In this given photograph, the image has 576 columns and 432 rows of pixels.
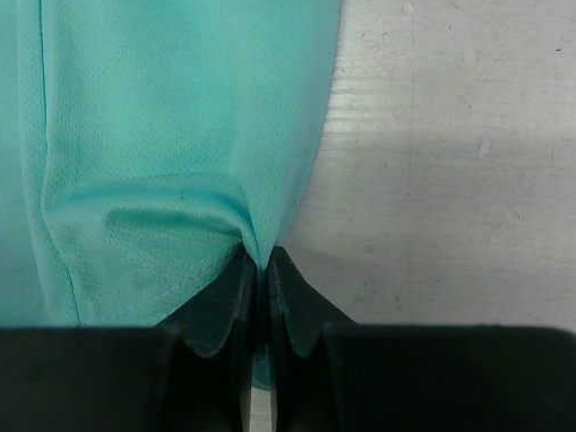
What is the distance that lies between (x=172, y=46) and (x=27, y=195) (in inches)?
2.85

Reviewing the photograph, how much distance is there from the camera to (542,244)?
0.470ft

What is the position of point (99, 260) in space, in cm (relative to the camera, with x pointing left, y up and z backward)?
(6.3, -1.5, -14.7)

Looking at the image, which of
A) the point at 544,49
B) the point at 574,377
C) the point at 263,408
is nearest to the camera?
the point at 574,377

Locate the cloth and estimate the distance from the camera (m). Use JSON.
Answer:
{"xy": [174, 70], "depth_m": 0.141}

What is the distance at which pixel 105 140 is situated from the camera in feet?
0.475

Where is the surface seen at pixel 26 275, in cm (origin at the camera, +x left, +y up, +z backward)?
(9.6, -2.2, -15.8)

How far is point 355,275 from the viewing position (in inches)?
5.95

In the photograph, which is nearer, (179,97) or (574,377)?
(574,377)

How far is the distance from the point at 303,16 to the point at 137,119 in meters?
0.063

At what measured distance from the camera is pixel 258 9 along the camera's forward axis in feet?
0.438

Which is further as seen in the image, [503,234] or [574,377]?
[503,234]

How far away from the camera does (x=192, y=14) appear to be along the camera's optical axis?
0.139m

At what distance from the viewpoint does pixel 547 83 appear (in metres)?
0.136

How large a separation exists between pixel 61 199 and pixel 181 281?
49 millimetres

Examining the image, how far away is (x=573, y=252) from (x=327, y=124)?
0.282 feet

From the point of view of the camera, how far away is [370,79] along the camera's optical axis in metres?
0.141

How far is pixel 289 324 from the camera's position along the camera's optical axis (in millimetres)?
82
